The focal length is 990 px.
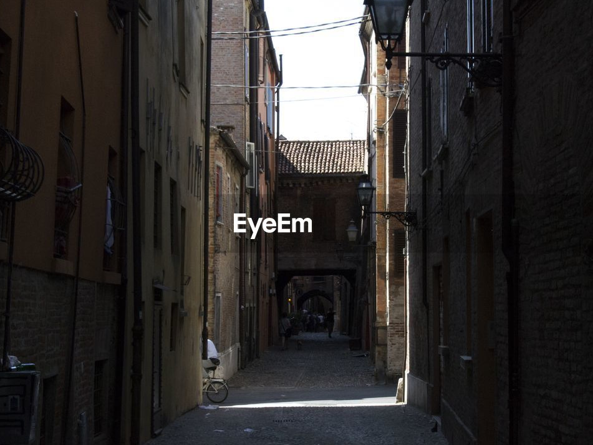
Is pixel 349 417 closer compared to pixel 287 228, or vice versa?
pixel 349 417

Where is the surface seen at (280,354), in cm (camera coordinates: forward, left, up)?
(4578, 75, -611)

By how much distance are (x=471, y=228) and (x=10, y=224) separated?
5833 mm

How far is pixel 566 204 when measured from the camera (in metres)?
7.33

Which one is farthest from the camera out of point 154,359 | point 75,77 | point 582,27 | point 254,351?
point 254,351

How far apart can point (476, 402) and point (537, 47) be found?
4.43m

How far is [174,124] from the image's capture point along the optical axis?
18130 millimetres

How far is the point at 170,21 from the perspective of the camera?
17.9m

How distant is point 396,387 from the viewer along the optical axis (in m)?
28.3

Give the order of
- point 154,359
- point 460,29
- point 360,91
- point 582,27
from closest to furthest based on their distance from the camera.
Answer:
point 582,27
point 460,29
point 154,359
point 360,91

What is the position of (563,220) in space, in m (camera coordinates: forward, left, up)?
(7.41, -2.02, 0.02)

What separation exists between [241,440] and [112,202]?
14.5ft

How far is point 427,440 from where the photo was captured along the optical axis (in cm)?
1486

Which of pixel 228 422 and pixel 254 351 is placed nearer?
pixel 228 422

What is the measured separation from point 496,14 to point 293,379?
23181mm

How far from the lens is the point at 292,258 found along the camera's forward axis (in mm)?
50481

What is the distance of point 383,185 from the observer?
30.6 metres

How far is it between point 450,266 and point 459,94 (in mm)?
2696

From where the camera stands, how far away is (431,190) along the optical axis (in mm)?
17982

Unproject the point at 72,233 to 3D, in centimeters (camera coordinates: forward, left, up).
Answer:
(1080, 242, -12)

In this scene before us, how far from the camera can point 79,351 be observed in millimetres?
11367

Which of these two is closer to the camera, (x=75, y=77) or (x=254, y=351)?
(x=75, y=77)

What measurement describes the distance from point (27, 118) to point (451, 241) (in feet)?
24.0
